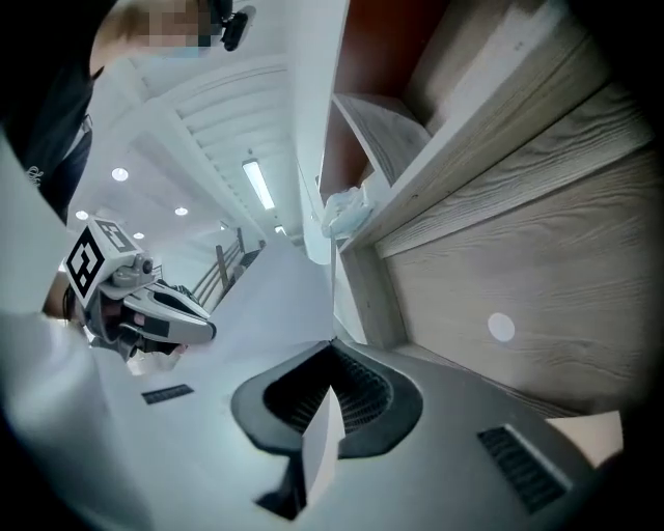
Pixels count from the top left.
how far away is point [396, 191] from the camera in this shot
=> Looks like 148 millimetres.
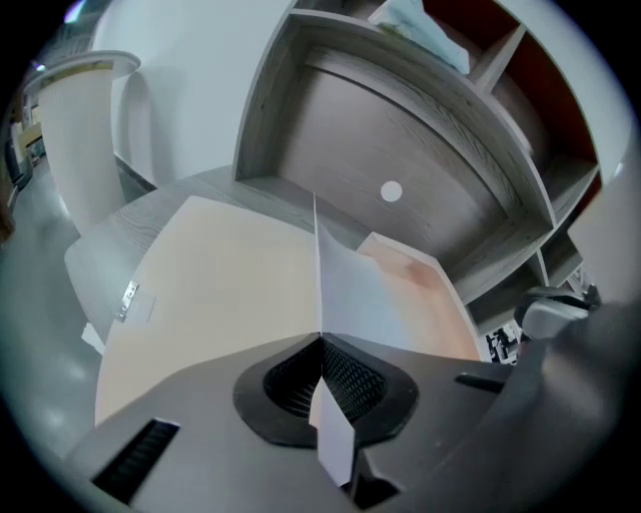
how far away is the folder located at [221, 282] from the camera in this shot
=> Looks like 136 millimetres.
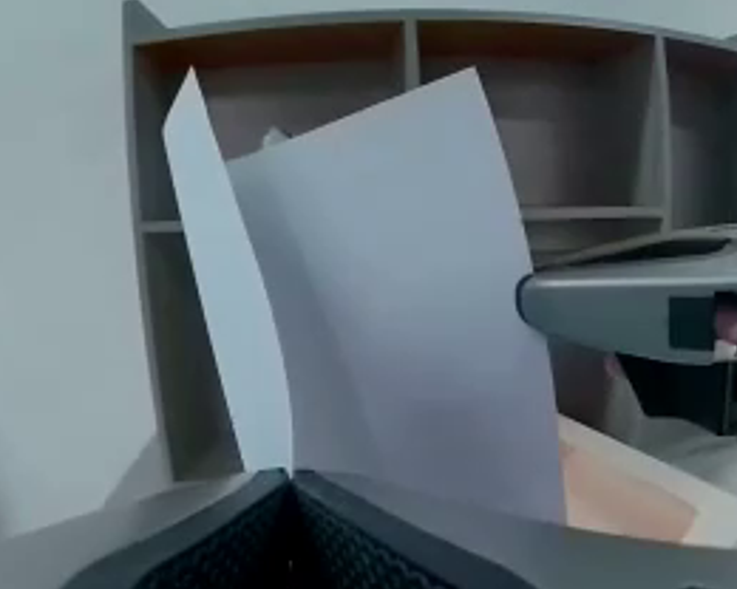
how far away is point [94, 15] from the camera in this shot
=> Looks like 469 millimetres.
